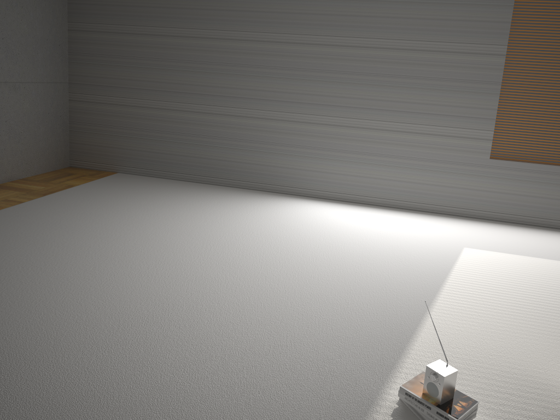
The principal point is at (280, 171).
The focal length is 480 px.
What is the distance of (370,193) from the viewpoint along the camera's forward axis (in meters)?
5.47

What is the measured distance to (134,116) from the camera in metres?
6.01

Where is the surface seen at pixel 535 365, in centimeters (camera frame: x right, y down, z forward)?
(132, 100, 249)

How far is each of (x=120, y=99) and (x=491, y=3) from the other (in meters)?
4.34

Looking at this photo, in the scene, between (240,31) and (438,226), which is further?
(240,31)

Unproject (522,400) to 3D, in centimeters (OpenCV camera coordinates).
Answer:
(110, 104, 220)

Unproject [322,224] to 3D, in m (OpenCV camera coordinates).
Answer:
(0.41, 0.51, 4.64)

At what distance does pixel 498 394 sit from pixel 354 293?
1101 mm

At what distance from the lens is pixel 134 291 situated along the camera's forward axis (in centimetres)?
299

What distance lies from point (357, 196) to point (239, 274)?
8.18 feet

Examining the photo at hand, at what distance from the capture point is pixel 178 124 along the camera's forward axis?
19.3 feet

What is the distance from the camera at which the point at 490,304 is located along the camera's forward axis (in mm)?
3168

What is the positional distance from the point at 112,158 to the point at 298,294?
3937 mm

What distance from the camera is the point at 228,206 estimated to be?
5.02m

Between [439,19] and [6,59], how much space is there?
457 centimetres

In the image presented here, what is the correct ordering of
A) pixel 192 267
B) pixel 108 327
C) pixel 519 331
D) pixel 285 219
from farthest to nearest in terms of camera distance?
pixel 285 219
pixel 192 267
pixel 519 331
pixel 108 327

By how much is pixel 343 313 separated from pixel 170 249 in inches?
58.7

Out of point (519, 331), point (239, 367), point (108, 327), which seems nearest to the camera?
point (239, 367)

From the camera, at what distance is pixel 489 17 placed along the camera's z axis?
192 inches

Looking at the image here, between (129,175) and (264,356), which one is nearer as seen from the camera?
(264,356)

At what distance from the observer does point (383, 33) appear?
5.15 meters

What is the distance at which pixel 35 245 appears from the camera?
3.60 meters

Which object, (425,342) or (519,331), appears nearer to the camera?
(425,342)
